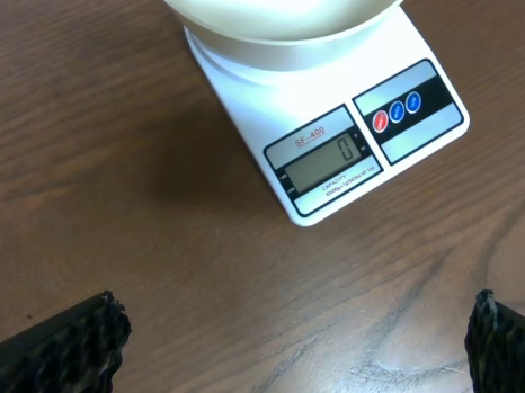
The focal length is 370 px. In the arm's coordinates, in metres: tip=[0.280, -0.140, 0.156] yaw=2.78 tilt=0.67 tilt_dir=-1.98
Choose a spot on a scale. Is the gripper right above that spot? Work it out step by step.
Scale: pixel (361, 134)
Spot straight below the gripper: (288, 289)
Error right in the picture ≈ 0.049 m
Error up in the picture ≈ 0.106 m
Picture right, in the arm's axes = (cos(yaw), sin(yaw)) = (cos(2.78), sin(2.78)) = (-0.935, 0.354)
Picture up, in the arm's axes = (-sin(yaw), cos(yaw)) = (-0.354, -0.935)
Move = error right · picture right + error up · picture up = 0.049 · (-0.935, 0.354) + 0.106 · (-0.354, -0.935) = (-0.083, -0.082) m
New position = tip + move = (0.280, -0.140) + (-0.083, -0.082) = (0.197, -0.222) m
Distance to move = √((-0.083)² + (-0.082)²) = 0.117 m
Lined up (within 0.02 m)? 0.117 ≥ 0.02, so no
